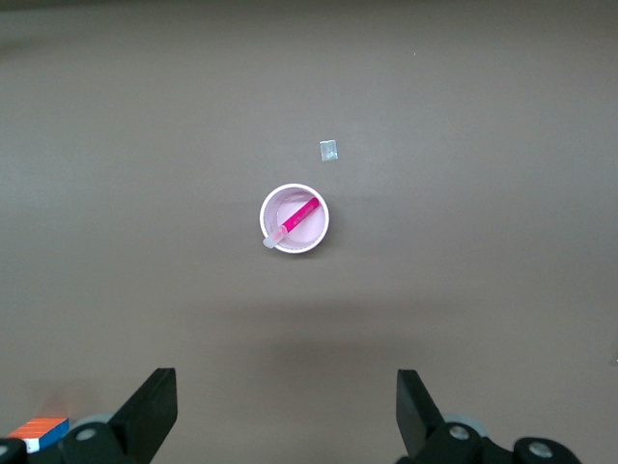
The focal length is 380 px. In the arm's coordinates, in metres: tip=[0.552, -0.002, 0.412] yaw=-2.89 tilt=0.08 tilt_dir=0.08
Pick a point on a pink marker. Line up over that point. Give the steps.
Pink marker: pixel (312, 205)
Going straight down, the gripper lands at: (327, 256)
Error right in the picture ≈ -0.019 m
Error up in the picture ≈ 0.078 m
Picture right, in the arm's axes = (cos(yaw), sin(yaw)) = (cos(-2.89), sin(-2.89)) = (-0.969, -0.249)
Picture up, in the arm's axes = (-sin(yaw), cos(yaw)) = (0.249, -0.969)
Move = error right × picture right + error up × picture up = -0.019 × (-0.969, -0.249) + 0.078 × (0.249, -0.969) = (0.038, -0.071) m
New position = tip + move = (0.552, -0.002) + (0.038, -0.071) = (0.590, -0.073) m
Length of the move = √(0.038² + (-0.071)²) = 0.081 m
Lined up before the move (within 0.02 m)? 0.081 ≥ 0.02, so no
